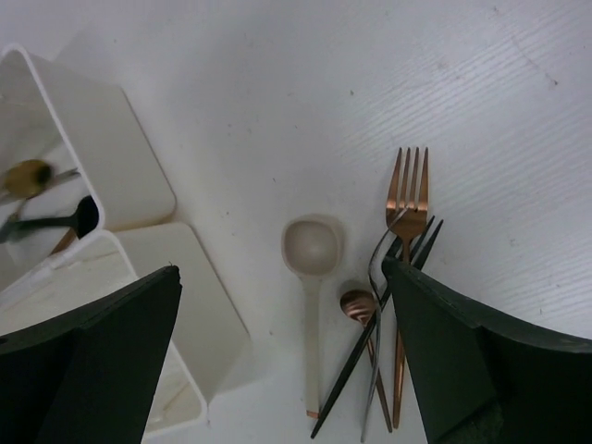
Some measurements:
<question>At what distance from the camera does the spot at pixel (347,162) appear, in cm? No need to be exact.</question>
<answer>Estimated at 27 centimeters.</answer>
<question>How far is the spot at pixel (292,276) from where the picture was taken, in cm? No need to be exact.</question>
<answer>Its depth is about 30 centimeters.</answer>
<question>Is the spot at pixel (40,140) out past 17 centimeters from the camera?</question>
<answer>yes</answer>
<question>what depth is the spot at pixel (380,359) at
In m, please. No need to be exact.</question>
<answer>Somewhere near 0.28 meters.</answer>
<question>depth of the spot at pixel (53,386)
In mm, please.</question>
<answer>Looks like 71 millimeters.</answer>
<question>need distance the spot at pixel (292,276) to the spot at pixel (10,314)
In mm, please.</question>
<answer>Somewhere around 255 millimeters.</answer>
